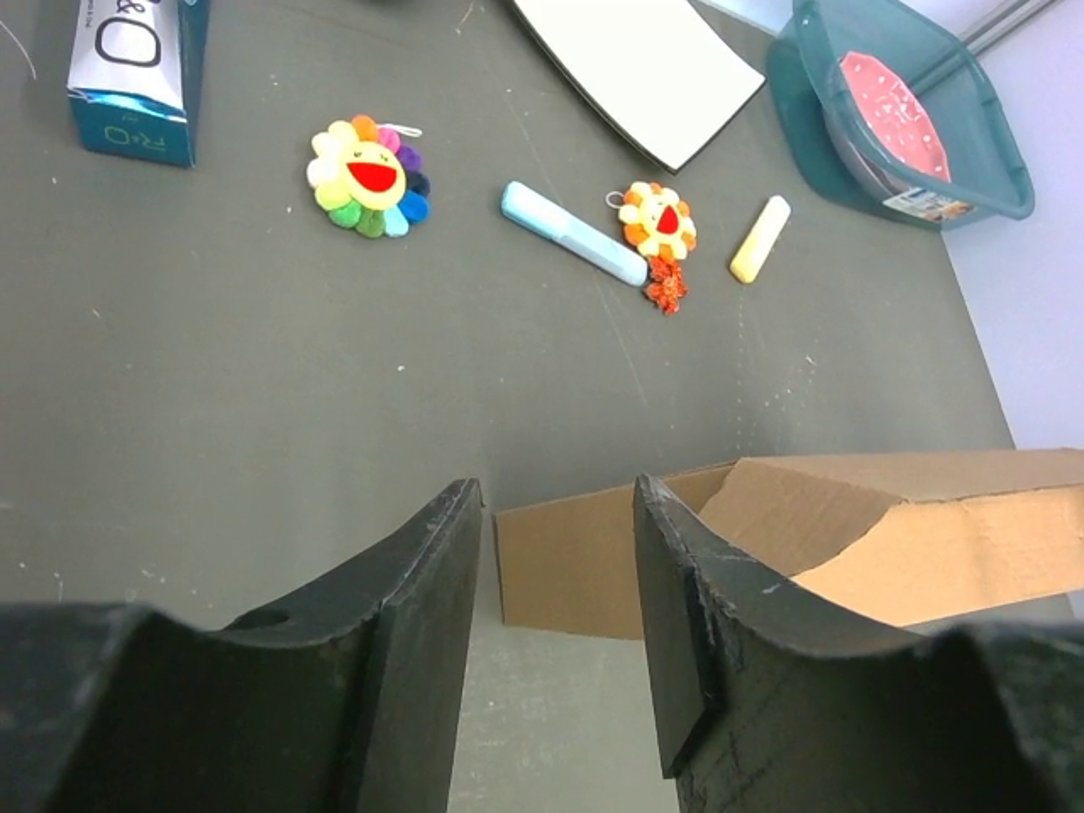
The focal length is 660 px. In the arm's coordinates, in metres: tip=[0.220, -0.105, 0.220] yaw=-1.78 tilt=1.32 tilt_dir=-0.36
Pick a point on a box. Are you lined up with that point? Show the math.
Box: at (138, 55)
Going straight down, the gripper lands at: (332, 596)
Gap right in the image ≈ -0.132 m
Gap up in the image ≈ 0.220 m
Image right, in the arm's axes = (cos(yaw), sin(yaw)) = (cos(-1.78), sin(-1.78)) = (-0.208, -0.978)
Image up, in the arm's axes = (-sin(yaw), cos(yaw)) = (0.978, -0.208)
Move = gap right × image right + gap up × image up = -0.132 × (-0.208, -0.978) + 0.220 × (0.978, -0.208) = (0.243, 0.083) m
New position = tip + move = (0.220, -0.105) + (0.243, 0.083) = (0.463, -0.022) m
Distance to move = √(0.243² + 0.083²) = 0.257 m
Lined up (within 0.02 m)? 0.257 ≥ 0.02, so no
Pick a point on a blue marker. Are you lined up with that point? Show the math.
Blue marker: at (525, 207)
Going straight down, the gripper lands at: (332, 596)
Gap right in the image ≈ 0.085 m
Gap up in the image ≈ 0.250 m
Image right, in the arm's axes = (cos(yaw), sin(yaw)) = (cos(-1.78), sin(-1.78)) = (-0.208, -0.978)
Image up, in the arm's axes = (-sin(yaw), cos(yaw)) = (0.978, -0.208)
Move = gap right × image right + gap up × image up = 0.085 × (-0.208, -0.978) + 0.250 × (0.978, -0.208) = (0.227, -0.135) m
New position = tip + move = (0.220, -0.105) + (0.227, -0.135) = (0.447, -0.240) m
Distance to move = √(0.227² + (-0.135)²) = 0.264 m
Lined up (within 0.02 m)? 0.264 ≥ 0.02, so no
